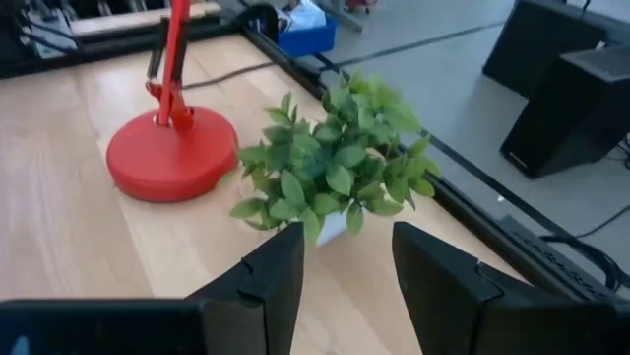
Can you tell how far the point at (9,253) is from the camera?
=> 11.3 inches
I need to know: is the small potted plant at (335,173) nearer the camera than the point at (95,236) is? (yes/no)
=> yes
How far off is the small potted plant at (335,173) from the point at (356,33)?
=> 109.0 inches
